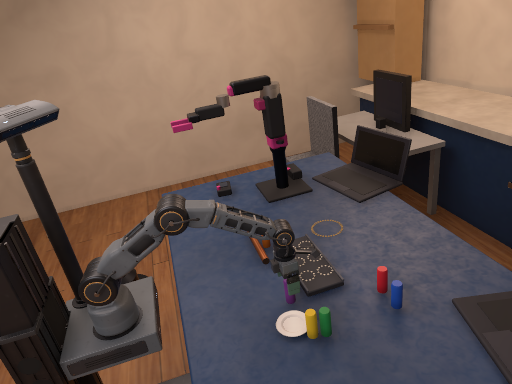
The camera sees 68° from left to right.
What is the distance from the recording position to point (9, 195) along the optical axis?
3.885 meters

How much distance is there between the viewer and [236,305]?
1325 millimetres

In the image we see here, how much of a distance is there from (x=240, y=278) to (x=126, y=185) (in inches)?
121.15

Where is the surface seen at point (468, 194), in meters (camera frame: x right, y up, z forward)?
(1.546, -0.018, 2.779)

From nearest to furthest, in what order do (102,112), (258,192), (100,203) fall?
(258,192) < (102,112) < (100,203)

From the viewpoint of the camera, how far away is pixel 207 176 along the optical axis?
4.403 metres

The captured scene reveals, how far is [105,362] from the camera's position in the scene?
116.0 centimetres

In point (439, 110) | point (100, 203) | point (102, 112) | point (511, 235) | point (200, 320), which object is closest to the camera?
point (200, 320)

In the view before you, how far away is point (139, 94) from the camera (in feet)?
12.669

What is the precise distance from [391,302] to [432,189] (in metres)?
1.977

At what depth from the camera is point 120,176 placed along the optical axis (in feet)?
13.545

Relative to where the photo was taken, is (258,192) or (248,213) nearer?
(248,213)

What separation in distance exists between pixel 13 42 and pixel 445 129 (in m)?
3.712

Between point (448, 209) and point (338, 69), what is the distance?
211.3cm

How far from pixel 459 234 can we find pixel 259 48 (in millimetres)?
2637

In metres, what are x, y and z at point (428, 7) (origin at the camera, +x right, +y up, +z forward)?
(1.613, 1.725, 3.571)

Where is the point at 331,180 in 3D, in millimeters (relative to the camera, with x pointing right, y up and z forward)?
(408, 62, 2064)

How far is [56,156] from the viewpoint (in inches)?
152.25

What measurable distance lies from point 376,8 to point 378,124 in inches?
52.50

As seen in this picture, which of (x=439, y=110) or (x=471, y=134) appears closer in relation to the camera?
(x=471, y=134)

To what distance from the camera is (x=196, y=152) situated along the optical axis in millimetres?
4264

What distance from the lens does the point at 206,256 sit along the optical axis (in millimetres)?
1618

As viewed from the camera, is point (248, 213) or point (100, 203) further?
point (100, 203)
